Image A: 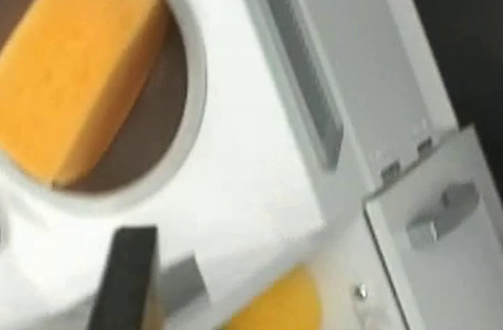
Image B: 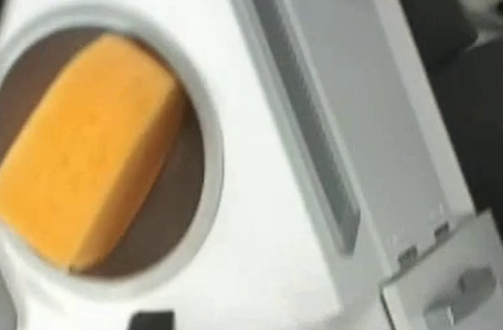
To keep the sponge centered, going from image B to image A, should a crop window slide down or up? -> up
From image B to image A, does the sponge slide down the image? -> no
